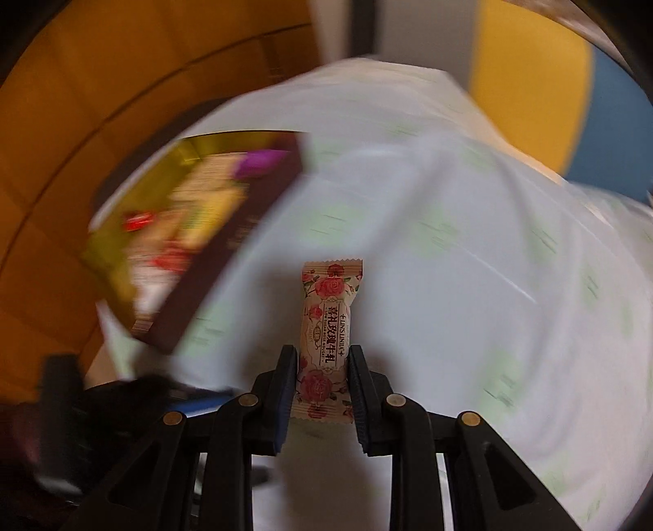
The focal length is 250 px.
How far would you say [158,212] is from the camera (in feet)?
1.093

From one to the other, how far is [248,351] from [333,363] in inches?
4.26

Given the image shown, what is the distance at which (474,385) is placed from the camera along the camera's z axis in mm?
149

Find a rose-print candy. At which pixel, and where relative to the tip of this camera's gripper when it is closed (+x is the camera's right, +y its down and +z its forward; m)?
[331,294], offset (0.004, -0.032, -0.010)

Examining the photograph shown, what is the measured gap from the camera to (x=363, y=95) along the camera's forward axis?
0.393 m

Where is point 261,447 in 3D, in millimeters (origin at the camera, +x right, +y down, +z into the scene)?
(-18, 49, 63)

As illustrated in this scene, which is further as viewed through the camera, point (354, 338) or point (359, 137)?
point (359, 137)

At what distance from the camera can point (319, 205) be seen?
9.87 inches

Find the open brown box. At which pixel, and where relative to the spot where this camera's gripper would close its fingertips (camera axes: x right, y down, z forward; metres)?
(212,282), offset (-0.102, -0.039, 0.091)

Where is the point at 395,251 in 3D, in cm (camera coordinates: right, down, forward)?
(6.5, -3.0, 21.1)

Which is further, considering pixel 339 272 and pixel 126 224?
pixel 126 224

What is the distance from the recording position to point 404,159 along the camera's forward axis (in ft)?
0.866

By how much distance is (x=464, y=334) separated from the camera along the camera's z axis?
0.167 meters

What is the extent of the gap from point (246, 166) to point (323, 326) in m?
0.247

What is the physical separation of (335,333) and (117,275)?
1.156 ft

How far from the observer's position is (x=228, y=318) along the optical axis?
0.684ft

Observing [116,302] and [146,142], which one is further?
[146,142]

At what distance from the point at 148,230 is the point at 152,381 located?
19.8 centimetres

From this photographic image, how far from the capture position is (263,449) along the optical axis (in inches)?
2.50
